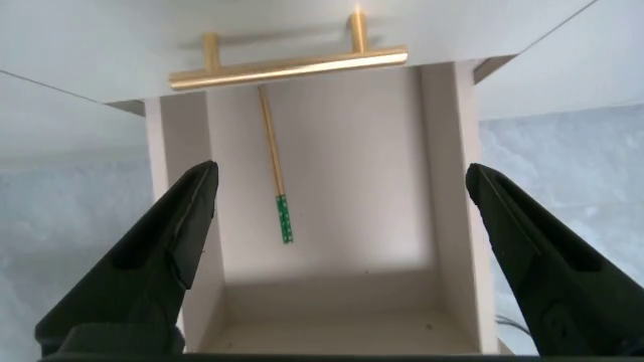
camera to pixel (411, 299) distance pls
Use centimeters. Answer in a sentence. It's roughly 47.4 cm from the lens.
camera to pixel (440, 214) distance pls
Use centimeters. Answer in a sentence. It's roughly 45.2 cm from the lens.
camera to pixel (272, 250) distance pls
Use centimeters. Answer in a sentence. It's roughly 49.2 cm from the lens.
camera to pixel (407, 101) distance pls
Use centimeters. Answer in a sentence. It's roughly 48.6 cm from the lens.
